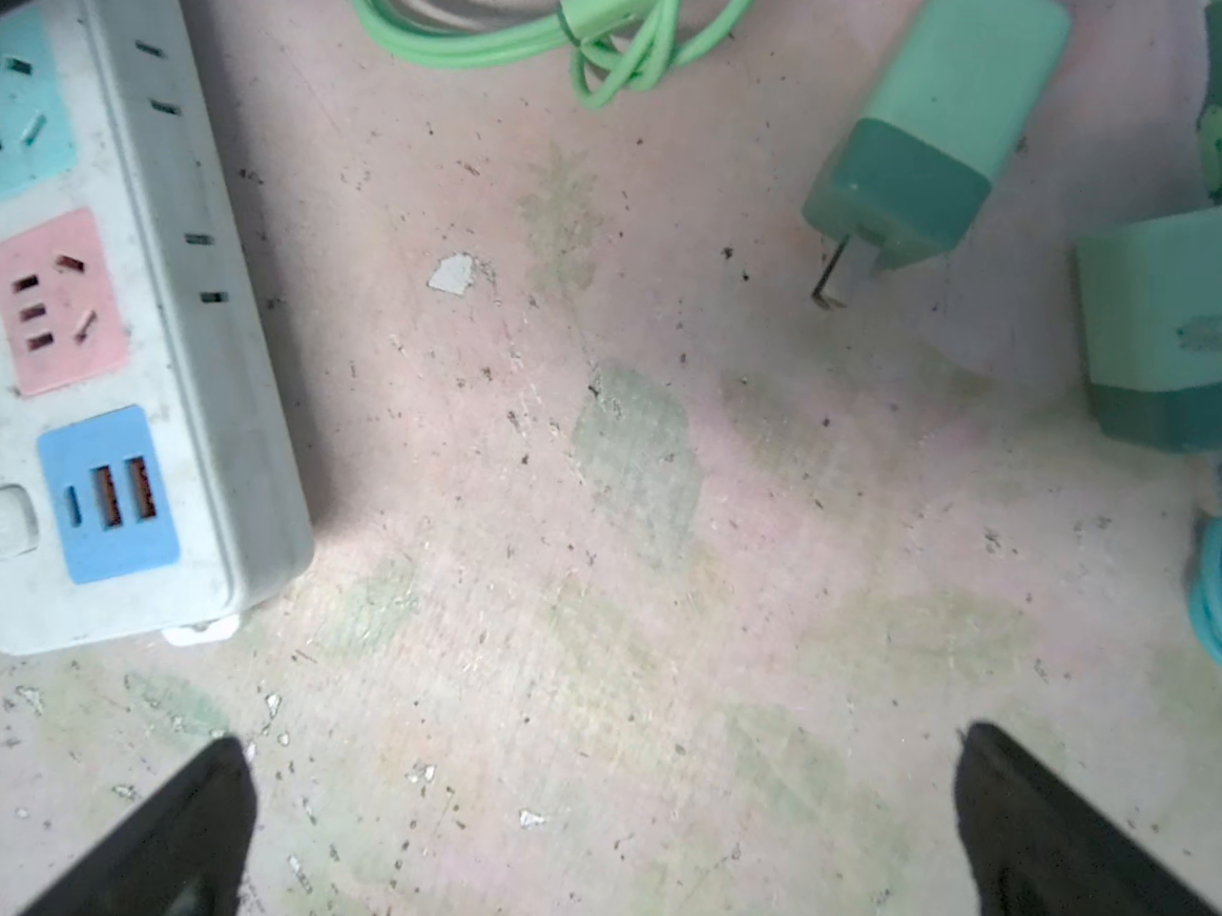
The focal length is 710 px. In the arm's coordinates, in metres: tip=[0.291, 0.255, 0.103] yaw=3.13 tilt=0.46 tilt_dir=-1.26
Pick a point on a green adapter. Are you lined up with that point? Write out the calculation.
Green adapter: at (903, 186)
Going straight down, the gripper lands at: (639, 559)
Offset right in the image: about 0.051 m
Offset up in the image: about 0.080 m
Image right, in the arm's axes = (cos(yaw), sin(yaw)) = (cos(3.13), sin(3.13)) = (-1.000, 0.012)
Image up, in the arm's axes = (-sin(yaw), cos(yaw)) = (-0.012, -1.000)
Move = offset right * image right + offset up * image up = 0.051 * (-1.000, 0.012) + 0.080 * (-0.012, -1.000) = (-0.052, -0.079) m
New position = tip + move = (0.291, 0.255) + (-0.052, -0.079) = (0.239, 0.176) m
Length of the move = sqrt((-0.052)^2 + (-0.079)^2) = 0.095 m
Lined up (within 0.02 m)? 0.095 >= 0.02, so no
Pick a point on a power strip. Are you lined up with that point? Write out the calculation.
Power strip: at (47, 190)
Going straight down, the gripper lands at: (639, 559)
Offset right in the image: about -0.131 m
Offset up in the image: about 0.084 m
Image right, in the arm's axes = (cos(yaw), sin(yaw)) = (cos(3.13), sin(3.13)) = (-1.000, 0.012)
Image up, in the arm's axes = (-sin(yaw), cos(yaw)) = (-0.012, -1.000)
Move = offset right * image right + offset up * image up = -0.131 * (-1.000, 0.012) + 0.084 * (-0.012, -1.000) = (0.130, -0.086) m
New position = tip + move = (0.291, 0.255) + (0.130, -0.086) = (0.421, 0.169) m
Length of the move = sqrt(0.130^2 + (-0.086)^2) = 0.156 m
Lined up (within 0.02 m)? 0.156 >= 0.02, so no
